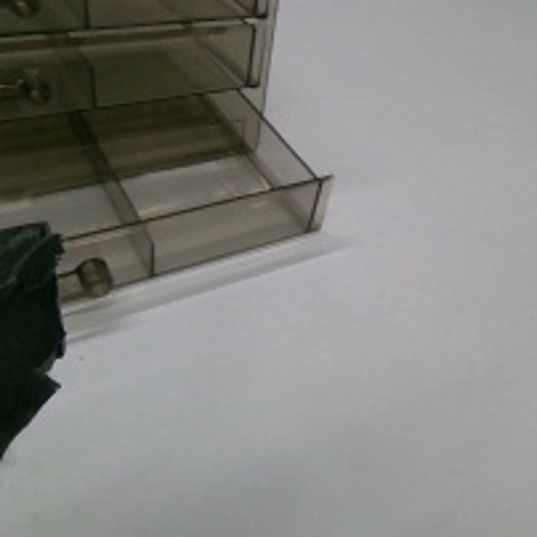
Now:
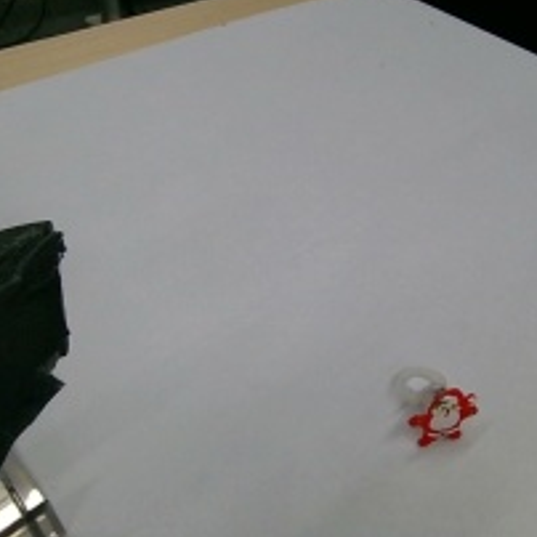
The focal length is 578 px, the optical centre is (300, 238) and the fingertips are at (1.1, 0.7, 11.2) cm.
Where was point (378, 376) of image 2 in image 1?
out of view
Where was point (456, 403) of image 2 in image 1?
out of view
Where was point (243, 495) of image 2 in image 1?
[448, 239]
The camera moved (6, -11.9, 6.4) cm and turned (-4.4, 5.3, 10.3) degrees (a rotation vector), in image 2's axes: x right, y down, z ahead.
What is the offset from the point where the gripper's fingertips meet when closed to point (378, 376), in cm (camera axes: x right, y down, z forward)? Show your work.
Same point in image 1: out of view, so can't triangulate
Estimated depth ≈ 24.1 cm
Right of the camera = (x - centre x) * depth / focal length = (378 - 300) * 24.1 / 578 = 3.3 cm
Down from the camera = (y - centre y) * depth / focal length = (376 - 238) * 24.1 / 578 = 5.8 cm
From the fingertips = (right, down, depth) - fingertips = (3.3, 5.8, 24.1) - (1.1, 0.7, 11.2) = (2.2, 5.1, 12.9) cm
If I closed now, would that point be between the fingertips? no
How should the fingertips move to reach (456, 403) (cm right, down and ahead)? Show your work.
Same point in image 1: out of view, so can't triangulate
Estimated depth ≈ 21.7 cm
Right of the camera = (x - centre x) * depth / focal length = (456 - 300) * 21.7 / 578 = 5.9 cm
Down from the camera = (y - centre y) * depth / focal length = (403 - 238) * 21.7 / 578 = 6.2 cm
From the fingertips = (right, down, depth) - fingertips = (5.9, 6.2, 21.7) - (1.1, 0.7, 11.2) = (4.8, 5.5, 10.5) cm
If I closed now, would that point be between the fingertips? no
